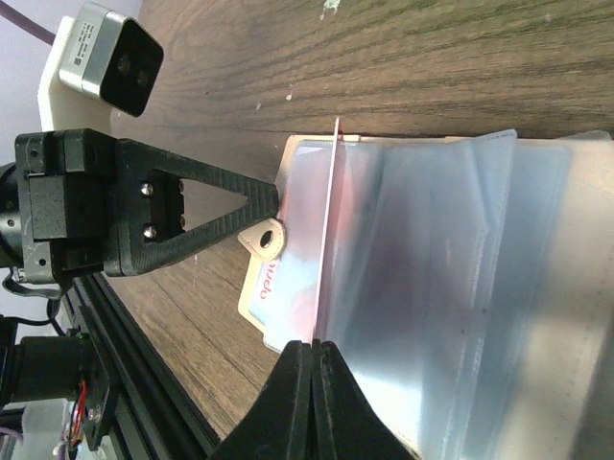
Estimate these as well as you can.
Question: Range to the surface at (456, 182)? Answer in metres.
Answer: 0.120 m or so.

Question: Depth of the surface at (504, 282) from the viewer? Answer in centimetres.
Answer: It's roughly 10.6 cm from the lens.

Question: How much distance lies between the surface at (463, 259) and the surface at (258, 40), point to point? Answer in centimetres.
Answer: Roughly 22.6 cm in a straight line.

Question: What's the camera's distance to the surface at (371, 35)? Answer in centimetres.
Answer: I'd say 17.9 cm.

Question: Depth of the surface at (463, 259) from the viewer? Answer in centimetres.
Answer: The surface at (463, 259) sits about 11.4 cm away.

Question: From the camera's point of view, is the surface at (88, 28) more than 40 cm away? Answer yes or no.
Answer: no

